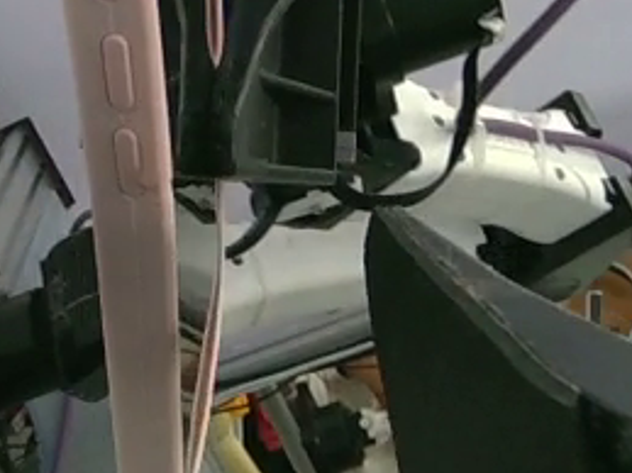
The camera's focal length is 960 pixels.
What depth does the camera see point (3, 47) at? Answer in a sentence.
Point (3, 47) has a depth from the camera of 78.4 centimeters.

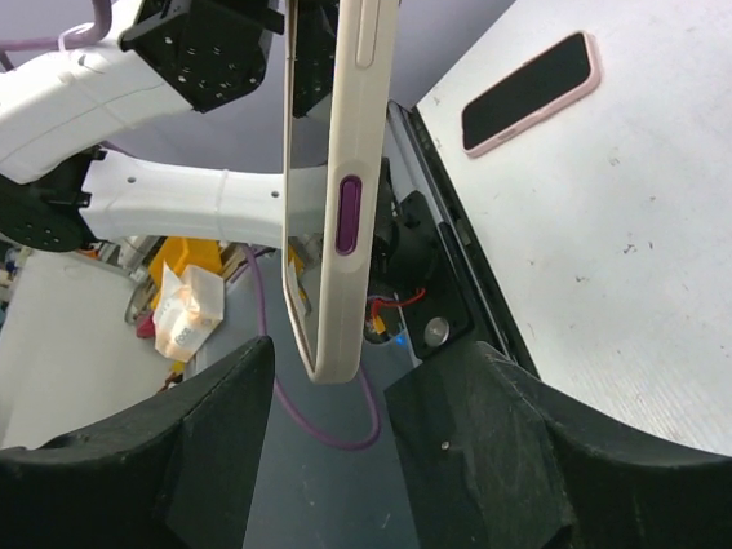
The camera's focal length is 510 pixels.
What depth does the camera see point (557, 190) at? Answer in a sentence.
Point (557, 190) has a depth from the camera of 45.0 centimeters.

